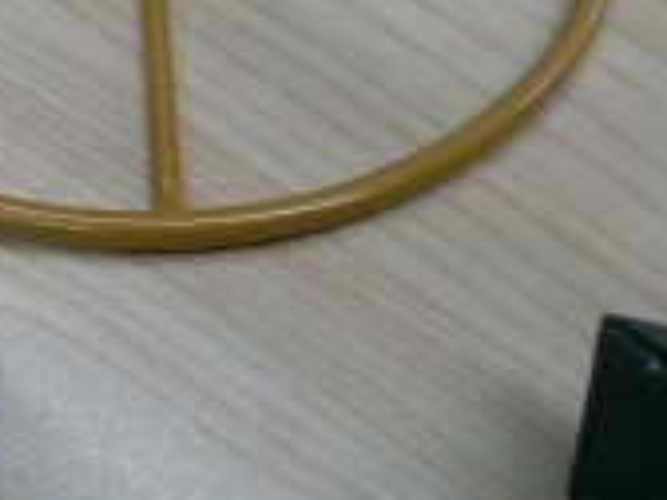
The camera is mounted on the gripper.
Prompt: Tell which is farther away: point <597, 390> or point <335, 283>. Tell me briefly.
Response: Point <335, 283> is the more distant one.

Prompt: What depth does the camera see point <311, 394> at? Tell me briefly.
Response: Estimated at 4.2 in.

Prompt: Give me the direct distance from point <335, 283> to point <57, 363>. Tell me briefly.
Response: Looks like 1.5 in.

